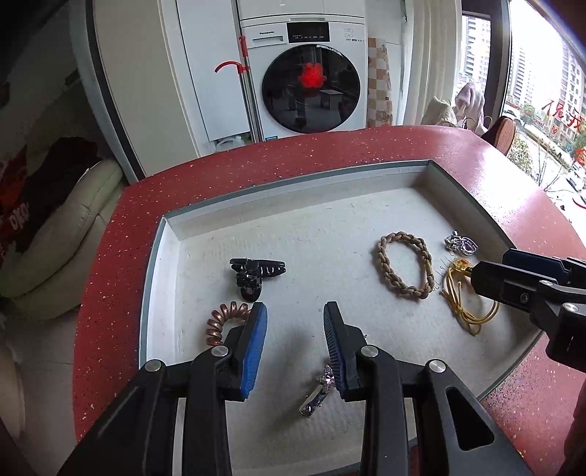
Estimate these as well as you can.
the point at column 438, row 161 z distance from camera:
274 mm
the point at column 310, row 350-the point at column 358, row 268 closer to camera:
the point at column 310, row 350
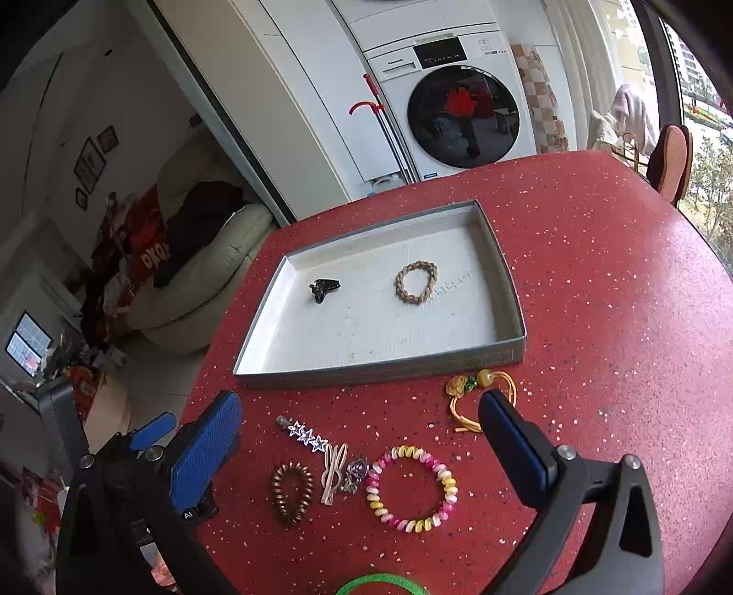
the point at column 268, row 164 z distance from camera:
961 mm
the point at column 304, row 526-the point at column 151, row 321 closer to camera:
the point at column 304, row 526
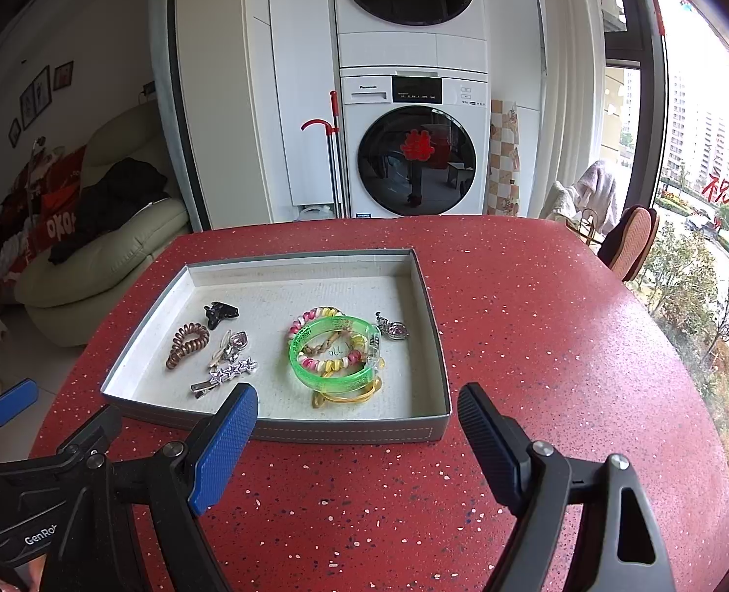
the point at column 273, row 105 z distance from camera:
999 mm
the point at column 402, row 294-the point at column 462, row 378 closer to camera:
the point at column 462, row 378
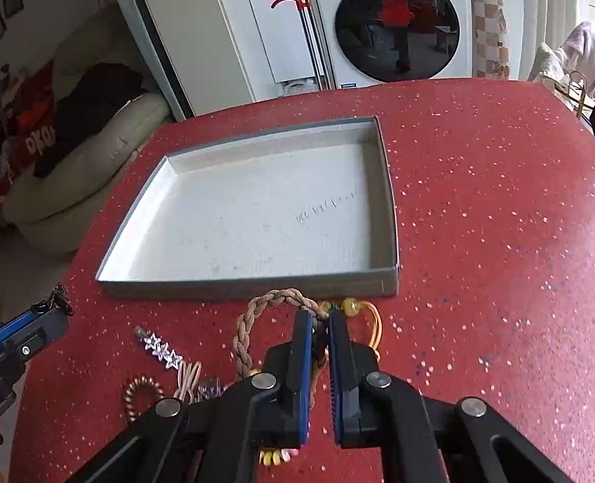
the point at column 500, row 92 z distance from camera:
376 mm
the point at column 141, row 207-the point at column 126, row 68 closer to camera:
the point at column 141, row 207
